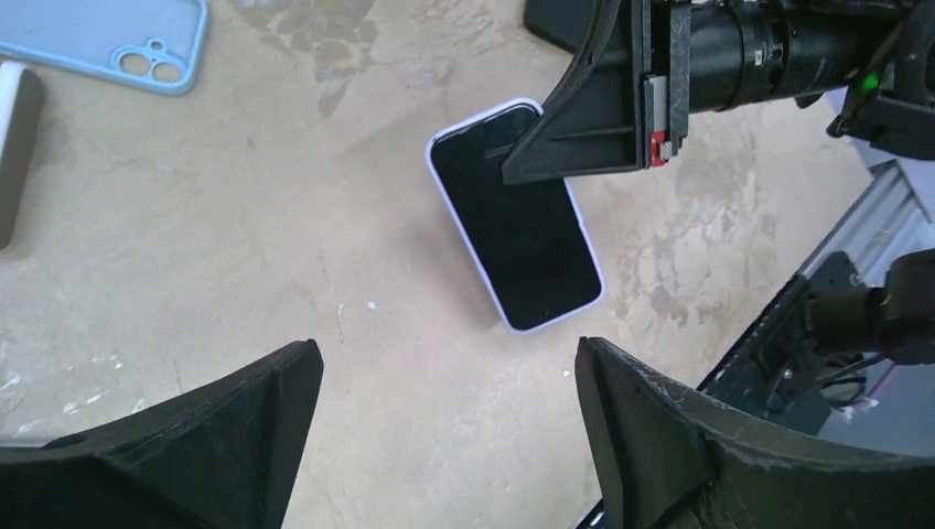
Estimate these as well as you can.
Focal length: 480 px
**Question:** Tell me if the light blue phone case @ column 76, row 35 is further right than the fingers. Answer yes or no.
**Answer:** No

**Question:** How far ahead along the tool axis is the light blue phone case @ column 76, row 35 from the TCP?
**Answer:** 0.218 meters

